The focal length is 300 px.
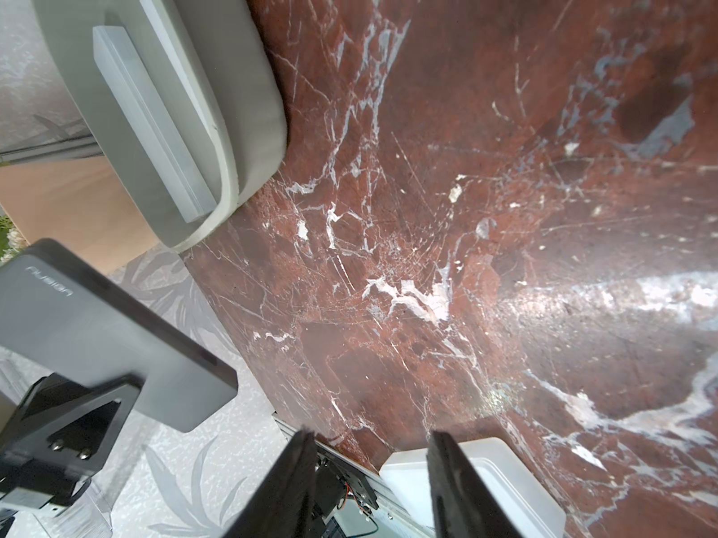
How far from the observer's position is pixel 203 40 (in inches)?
6.34

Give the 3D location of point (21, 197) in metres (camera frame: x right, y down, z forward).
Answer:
(-0.474, -0.094, 0.444)

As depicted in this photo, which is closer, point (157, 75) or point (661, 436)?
point (661, 436)

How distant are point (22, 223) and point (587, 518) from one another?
692mm

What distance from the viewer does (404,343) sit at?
0.800 feet

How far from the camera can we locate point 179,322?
74.0 centimetres

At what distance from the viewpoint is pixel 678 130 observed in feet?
0.30

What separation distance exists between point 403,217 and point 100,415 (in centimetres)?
29.4

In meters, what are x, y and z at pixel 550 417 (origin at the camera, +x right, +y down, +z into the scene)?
(0.113, 0.082, 0.174)

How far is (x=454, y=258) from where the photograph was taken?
17.1 cm

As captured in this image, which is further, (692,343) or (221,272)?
(221,272)

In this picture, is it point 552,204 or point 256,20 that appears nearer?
point 552,204

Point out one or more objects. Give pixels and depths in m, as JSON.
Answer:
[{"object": "pale pencil case", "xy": [149, 126], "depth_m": 0.343}]

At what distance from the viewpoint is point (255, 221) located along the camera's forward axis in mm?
336

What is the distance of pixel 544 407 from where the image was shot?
174 mm

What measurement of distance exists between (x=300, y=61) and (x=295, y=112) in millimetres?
30

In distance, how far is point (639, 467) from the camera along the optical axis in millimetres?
149

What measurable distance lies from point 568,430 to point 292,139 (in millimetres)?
250
